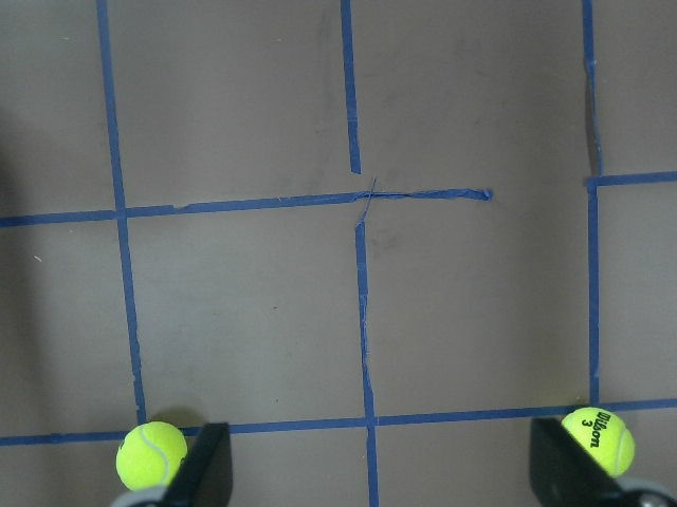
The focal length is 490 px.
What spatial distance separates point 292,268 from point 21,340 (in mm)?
298

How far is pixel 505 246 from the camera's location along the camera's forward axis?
1.642 feet

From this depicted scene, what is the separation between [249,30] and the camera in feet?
1.587

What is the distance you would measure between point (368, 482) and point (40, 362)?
372 millimetres

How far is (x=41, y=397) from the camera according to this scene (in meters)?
0.523

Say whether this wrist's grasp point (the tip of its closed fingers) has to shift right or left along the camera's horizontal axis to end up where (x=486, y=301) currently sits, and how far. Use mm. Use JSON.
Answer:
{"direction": "right", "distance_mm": 139}

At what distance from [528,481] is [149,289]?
1.474 ft

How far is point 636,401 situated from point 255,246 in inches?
16.95

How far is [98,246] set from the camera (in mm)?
506

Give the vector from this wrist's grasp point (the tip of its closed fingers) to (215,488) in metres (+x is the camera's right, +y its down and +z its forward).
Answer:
(-0.045, 0.003, -0.033)

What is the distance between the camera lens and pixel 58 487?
0.533m

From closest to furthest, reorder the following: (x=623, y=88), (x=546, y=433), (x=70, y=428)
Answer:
(x=546, y=433) < (x=623, y=88) < (x=70, y=428)

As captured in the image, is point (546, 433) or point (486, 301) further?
point (486, 301)

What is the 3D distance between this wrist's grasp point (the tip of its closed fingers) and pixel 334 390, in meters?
0.367

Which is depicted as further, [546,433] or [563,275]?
[563,275]

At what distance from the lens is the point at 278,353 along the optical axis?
514 millimetres

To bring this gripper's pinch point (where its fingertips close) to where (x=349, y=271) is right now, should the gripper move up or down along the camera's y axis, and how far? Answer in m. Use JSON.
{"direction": "up", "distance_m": 0.041}

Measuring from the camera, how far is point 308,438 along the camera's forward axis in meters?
0.523

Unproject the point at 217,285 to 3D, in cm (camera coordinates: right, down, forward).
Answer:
(-12.6, 3.1, 50.8)

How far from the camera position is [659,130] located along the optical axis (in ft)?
1.600

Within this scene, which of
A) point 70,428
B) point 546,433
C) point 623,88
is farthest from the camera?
point 70,428

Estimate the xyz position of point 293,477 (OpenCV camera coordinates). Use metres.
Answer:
(-0.049, 0.240, 0.527)

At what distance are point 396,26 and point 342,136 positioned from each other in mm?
119

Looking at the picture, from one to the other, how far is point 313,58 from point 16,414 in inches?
19.28

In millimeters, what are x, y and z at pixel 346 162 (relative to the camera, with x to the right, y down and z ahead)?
(7, -94, 495)

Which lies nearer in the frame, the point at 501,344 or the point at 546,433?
the point at 546,433

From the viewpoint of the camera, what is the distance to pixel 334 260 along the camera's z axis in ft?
1.654
